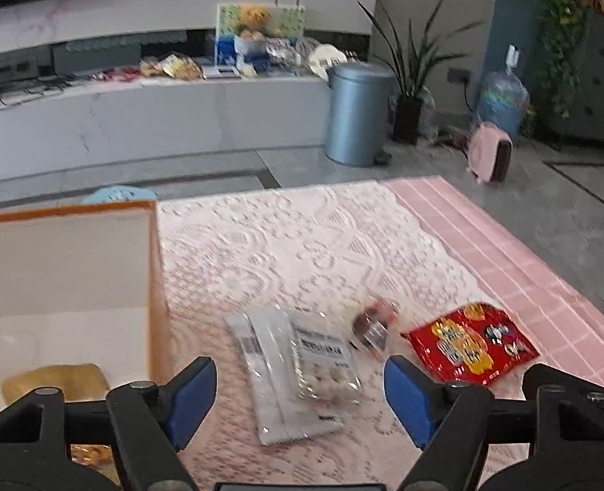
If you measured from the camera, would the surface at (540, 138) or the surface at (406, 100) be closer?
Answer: surface at (406, 100)
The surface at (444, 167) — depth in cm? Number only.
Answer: 187
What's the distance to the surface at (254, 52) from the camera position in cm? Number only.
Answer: 169
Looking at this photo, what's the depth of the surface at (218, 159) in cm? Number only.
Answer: 170
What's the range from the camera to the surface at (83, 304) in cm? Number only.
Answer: 37
